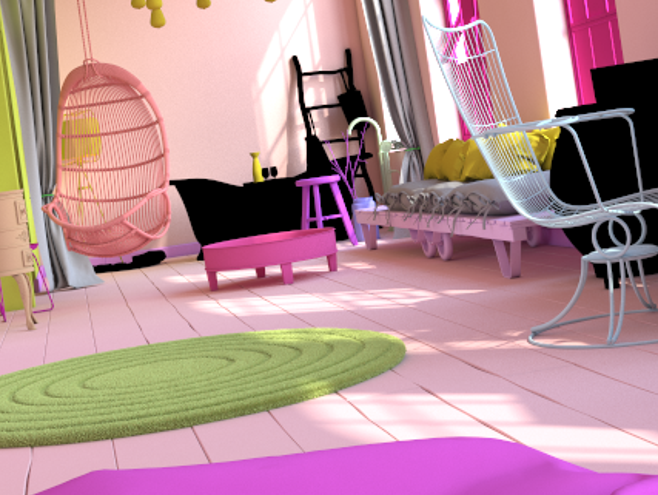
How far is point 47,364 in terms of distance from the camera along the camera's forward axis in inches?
232

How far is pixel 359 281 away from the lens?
26.8ft

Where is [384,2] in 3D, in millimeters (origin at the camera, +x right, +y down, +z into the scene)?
(461, -2035, 11269)

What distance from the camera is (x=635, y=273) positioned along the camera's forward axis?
657 cm

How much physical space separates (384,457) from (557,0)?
7.32 meters

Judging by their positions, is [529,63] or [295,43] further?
[295,43]

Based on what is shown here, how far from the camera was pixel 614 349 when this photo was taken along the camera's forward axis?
184 inches

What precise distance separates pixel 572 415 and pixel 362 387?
3.27ft

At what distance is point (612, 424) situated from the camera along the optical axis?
358cm

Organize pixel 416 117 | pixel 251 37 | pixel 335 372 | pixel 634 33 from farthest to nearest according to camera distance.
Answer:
pixel 251 37 > pixel 416 117 > pixel 634 33 > pixel 335 372

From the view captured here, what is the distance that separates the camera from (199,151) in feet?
42.6

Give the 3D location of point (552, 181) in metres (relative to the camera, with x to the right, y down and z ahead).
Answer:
(1.08, -0.32, 6.68)

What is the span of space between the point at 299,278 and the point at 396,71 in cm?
300

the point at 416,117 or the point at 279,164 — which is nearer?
the point at 416,117

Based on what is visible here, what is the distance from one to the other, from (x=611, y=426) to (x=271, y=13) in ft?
32.6

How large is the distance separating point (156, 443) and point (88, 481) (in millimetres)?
2791

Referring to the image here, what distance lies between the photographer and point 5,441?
4.38 metres

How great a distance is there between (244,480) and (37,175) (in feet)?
31.4

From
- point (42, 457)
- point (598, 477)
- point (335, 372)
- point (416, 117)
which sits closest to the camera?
point (598, 477)

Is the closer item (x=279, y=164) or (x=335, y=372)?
(x=335, y=372)

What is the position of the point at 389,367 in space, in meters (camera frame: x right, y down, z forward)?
(0.21, 0.42, 4.87)

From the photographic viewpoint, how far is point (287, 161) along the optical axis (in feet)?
43.1

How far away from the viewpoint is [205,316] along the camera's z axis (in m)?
7.41
